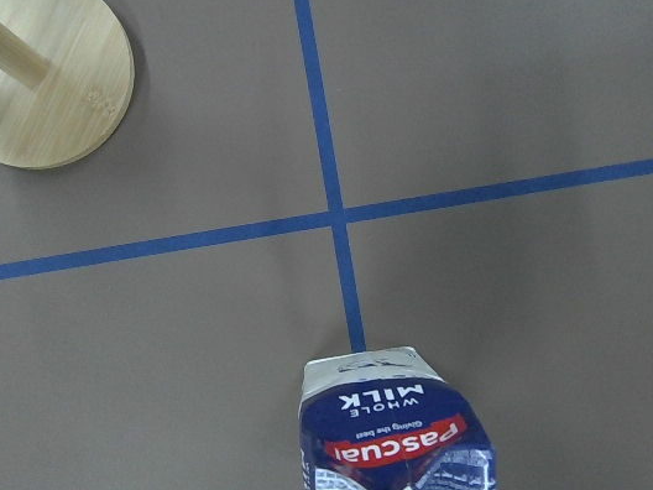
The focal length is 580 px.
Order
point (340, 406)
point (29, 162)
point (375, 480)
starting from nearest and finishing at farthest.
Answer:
point (375, 480)
point (340, 406)
point (29, 162)

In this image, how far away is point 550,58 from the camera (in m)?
0.39

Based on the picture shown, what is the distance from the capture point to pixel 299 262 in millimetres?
380

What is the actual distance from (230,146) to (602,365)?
0.29 m

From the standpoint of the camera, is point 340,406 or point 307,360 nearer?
point 340,406

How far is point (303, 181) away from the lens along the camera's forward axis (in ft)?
1.25

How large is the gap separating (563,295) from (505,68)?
0.15 meters

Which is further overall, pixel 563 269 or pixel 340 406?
pixel 563 269

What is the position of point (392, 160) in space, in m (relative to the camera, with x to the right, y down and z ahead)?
(0.044, -0.056, 0.383)

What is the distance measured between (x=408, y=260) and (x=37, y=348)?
251 mm

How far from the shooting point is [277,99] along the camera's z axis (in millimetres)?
383

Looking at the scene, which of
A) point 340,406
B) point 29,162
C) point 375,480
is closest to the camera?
point 375,480

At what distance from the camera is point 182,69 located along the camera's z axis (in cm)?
38.3

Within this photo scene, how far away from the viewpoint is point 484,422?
379 millimetres

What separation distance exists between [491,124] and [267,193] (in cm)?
15.5

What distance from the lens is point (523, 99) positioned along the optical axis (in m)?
0.39

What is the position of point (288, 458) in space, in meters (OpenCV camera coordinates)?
(-0.025, 0.141, 0.375)

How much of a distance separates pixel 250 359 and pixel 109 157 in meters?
0.16

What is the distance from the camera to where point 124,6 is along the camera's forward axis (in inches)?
15.12

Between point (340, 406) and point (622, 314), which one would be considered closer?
point (340, 406)

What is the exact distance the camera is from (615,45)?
15.29 inches

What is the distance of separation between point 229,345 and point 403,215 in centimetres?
14.4

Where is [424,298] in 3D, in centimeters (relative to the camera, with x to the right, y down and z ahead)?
(6.5, 3.6, 38.0)
